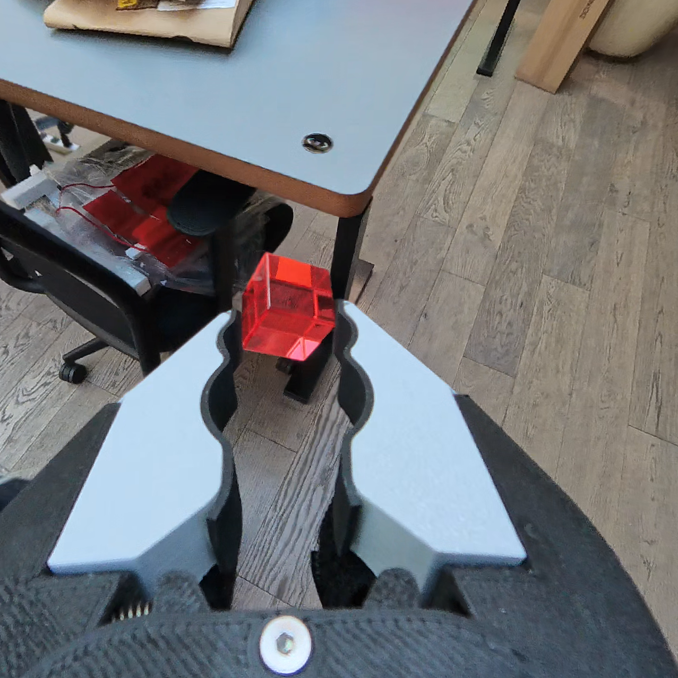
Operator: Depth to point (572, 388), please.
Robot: 1.39 m.
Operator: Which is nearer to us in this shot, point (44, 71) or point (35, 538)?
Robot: Point (35, 538).
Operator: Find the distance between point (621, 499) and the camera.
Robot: 1.24 m.
